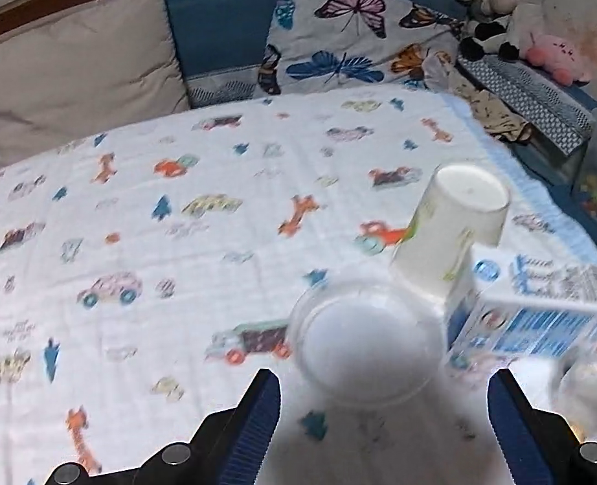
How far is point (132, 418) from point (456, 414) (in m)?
0.197

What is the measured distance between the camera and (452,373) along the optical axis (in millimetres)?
227

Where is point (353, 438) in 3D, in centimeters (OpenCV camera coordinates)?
(2.7, 10.9, 20.2)

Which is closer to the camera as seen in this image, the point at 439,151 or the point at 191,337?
the point at 191,337

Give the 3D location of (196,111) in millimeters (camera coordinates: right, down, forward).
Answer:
(-131, -162, 468)

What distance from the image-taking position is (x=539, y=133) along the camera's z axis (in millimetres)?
933

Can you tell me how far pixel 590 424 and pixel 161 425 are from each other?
0.275 metres

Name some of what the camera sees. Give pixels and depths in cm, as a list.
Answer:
- black-and-white plush cow (502,8): 100.6 cm
- butterfly-print pillow (346,35): 100.2 cm
- pink plush (561,57): 90.2 cm

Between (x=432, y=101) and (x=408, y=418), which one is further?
(x=432, y=101)

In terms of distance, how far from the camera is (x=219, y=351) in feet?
0.799

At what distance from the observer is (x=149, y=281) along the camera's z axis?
0.930ft

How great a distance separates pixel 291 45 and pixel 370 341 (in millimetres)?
976

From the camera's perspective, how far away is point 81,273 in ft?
0.949

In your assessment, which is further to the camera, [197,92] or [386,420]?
[197,92]

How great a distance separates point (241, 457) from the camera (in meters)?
0.081

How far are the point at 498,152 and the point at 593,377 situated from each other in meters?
0.287

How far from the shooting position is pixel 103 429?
0.205 metres

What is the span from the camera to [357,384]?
226 millimetres
